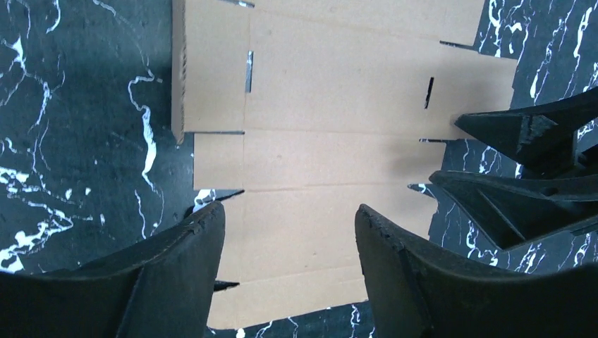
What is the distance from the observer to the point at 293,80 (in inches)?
9.61

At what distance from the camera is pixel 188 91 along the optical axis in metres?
0.219

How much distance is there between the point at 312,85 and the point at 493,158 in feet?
0.821

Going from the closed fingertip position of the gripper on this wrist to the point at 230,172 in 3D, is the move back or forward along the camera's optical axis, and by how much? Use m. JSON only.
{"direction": "forward", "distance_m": 0.099}

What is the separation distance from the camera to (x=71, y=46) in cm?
18.8

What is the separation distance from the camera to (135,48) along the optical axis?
20.0cm

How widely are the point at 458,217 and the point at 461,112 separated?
12.8 centimetres

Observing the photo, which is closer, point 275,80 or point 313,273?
point 275,80

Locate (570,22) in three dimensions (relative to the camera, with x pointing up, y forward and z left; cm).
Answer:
(16.6, 33.5, -30.7)

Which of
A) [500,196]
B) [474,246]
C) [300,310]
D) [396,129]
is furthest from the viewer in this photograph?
[474,246]

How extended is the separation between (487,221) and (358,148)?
12.1 cm

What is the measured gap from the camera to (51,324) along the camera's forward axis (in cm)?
4.7

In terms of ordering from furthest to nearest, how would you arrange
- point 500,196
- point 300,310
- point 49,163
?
point 300,310 → point 500,196 → point 49,163

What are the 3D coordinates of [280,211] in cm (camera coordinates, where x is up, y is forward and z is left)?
(-3.6, 27.5, 1.2)

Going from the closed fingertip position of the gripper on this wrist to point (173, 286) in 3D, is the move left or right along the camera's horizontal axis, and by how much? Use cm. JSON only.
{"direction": "left", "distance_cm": 3.2}

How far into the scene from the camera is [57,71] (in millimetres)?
190

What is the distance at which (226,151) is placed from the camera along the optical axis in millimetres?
241

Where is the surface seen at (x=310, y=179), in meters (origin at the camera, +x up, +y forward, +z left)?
(-0.007, 0.276, -0.015)

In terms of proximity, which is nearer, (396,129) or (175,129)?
(175,129)

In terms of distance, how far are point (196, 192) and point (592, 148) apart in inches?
12.66

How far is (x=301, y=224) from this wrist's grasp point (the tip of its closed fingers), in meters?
0.141

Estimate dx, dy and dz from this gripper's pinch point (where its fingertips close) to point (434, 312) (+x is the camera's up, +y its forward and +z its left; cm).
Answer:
(-1.4, -8.2, -3.4)

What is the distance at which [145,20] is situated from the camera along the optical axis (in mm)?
198

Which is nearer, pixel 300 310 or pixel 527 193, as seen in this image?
pixel 527 193

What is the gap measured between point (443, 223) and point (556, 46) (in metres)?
0.236

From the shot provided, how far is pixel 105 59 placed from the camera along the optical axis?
7.74 inches

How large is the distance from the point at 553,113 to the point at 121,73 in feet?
1.115
